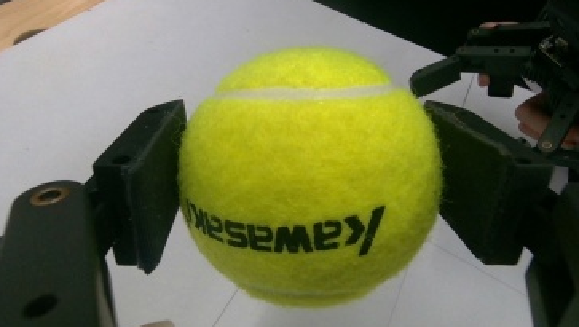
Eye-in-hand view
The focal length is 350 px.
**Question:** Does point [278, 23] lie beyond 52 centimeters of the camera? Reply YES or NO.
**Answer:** NO

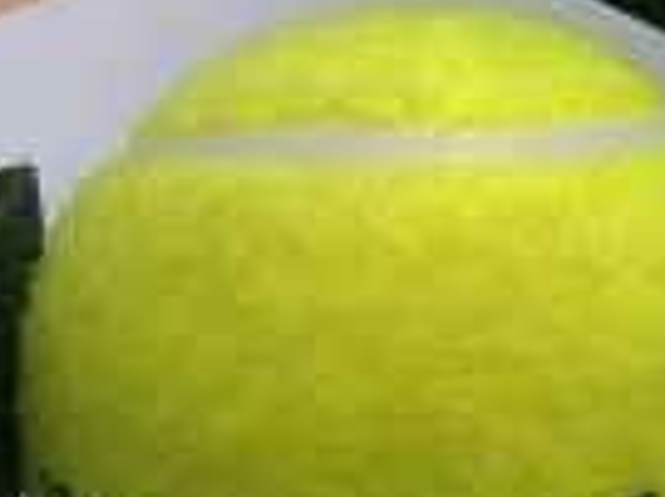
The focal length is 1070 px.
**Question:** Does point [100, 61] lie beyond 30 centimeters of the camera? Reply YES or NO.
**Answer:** YES

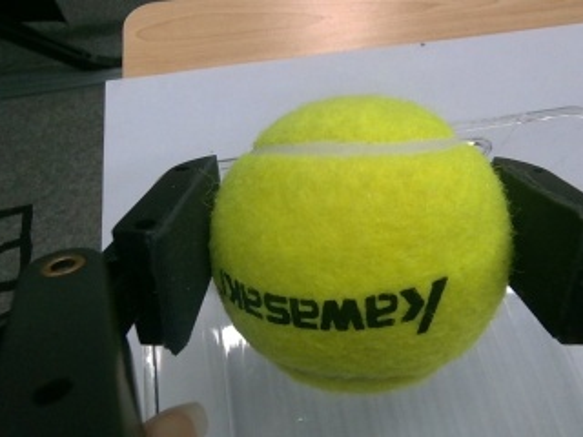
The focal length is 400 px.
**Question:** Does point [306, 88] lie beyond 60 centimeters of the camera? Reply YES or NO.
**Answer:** NO

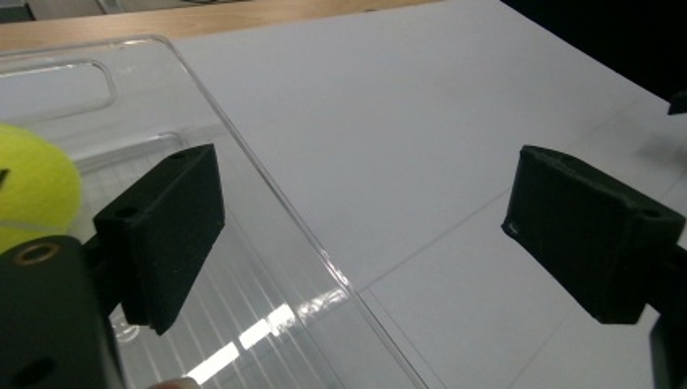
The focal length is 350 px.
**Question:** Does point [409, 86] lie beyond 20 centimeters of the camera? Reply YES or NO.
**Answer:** YES

